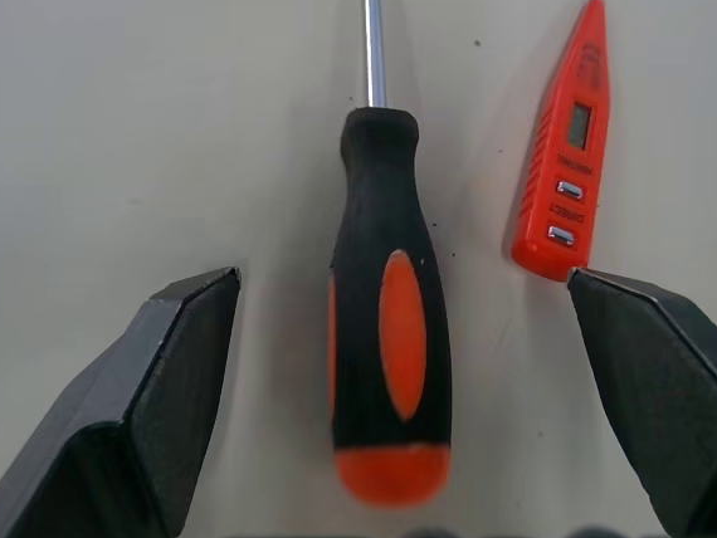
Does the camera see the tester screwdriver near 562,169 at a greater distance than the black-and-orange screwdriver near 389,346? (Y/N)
Y.
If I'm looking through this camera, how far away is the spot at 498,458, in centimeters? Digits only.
9.9
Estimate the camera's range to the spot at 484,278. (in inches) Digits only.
4.5
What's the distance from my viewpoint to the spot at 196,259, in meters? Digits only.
0.101
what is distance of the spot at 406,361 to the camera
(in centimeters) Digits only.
8.6
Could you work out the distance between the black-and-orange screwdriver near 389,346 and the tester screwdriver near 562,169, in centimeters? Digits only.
6.4
